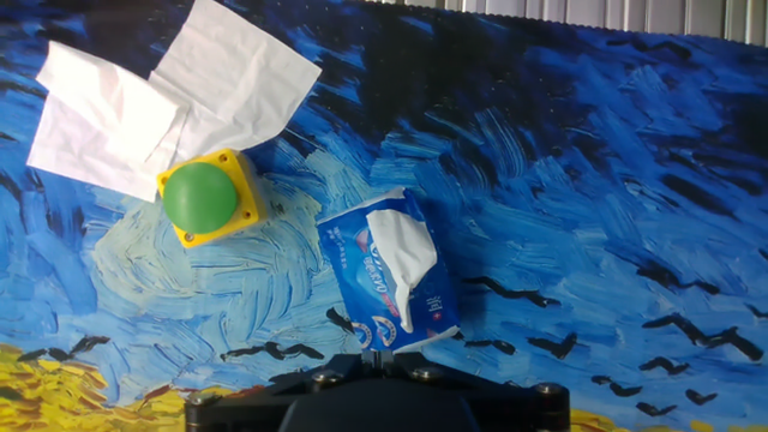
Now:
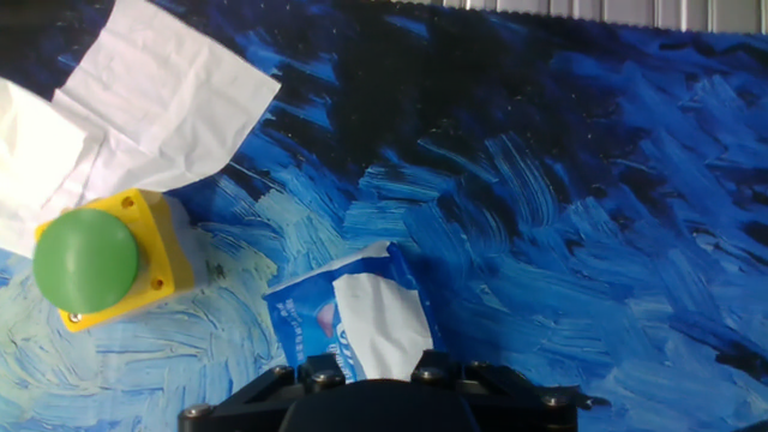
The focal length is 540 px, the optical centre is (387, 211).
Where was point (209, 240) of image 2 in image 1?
[271, 186]
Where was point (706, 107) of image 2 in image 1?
[638, 89]
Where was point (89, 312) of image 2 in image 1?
[201, 233]
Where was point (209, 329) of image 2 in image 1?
[274, 250]
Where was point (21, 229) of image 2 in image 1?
[131, 177]
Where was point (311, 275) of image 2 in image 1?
[350, 210]
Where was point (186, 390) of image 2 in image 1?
[258, 293]
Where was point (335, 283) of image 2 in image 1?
[368, 216]
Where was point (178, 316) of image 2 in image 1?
[251, 240]
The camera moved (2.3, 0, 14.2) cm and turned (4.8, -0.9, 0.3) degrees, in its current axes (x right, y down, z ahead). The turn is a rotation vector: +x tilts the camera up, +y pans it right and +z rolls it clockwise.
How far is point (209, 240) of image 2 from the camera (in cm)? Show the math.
Match in image 1: (271, 186)
Lens distortion: small
Corrected for the turn = (271, 186) rotated by (-4.8, 0.9, -0.3) degrees = (280, 232)
Parallax in x = 280 - 209 = 71 px
Pixels from centre = 280 - 387 = -107 px
Depth = (focal length × move right - pixels from centre × move ahead) / parallax = (540 × 2.3 - (-107) × 14.2) / 71 = (1242 - (-1519.4)) / 71 = 2761.4 / 71 = 38.9 cm
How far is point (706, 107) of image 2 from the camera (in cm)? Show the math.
Match in image 1: (638, 89)
Lens distortion: small
Corrected for the turn = (638, 89) rotated by (-4.8, 0.9, -0.3) degrees = (644, 134)
Parallax in x = 644 - 706 = -62 px
Pixels from centre = 644 - 387 = 257 px
Depth = (focal length × move right - pixels from centre × move ahead) / parallax = (540 × 2.3 - 257 × 14.2) / (-62) = (1242 - 3649.4) / (-62) = -2407.4 / (-62) = 38.8 cm
